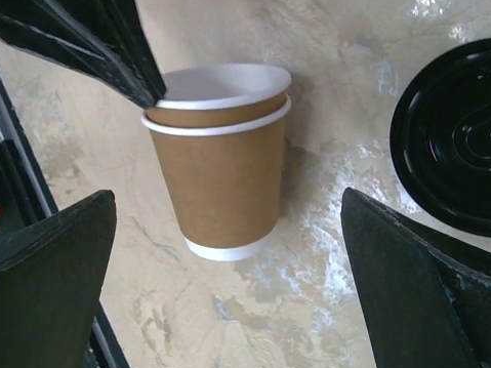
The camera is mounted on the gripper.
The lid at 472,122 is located 5.2 in from the end effector's fingertips.
